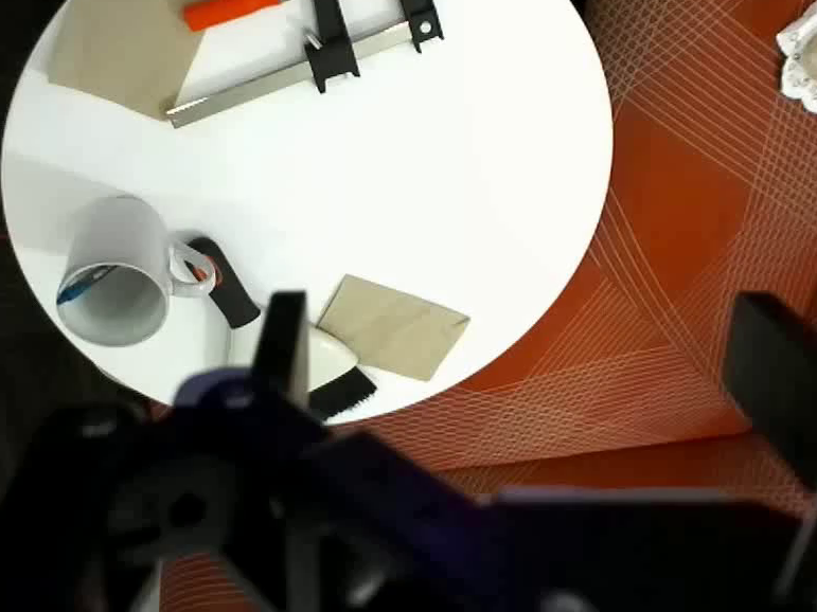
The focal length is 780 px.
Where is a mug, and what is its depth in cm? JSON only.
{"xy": [120, 285], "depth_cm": 71.7}
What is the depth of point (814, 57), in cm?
107.6
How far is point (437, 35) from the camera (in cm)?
69.3
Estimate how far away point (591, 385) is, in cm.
134.9
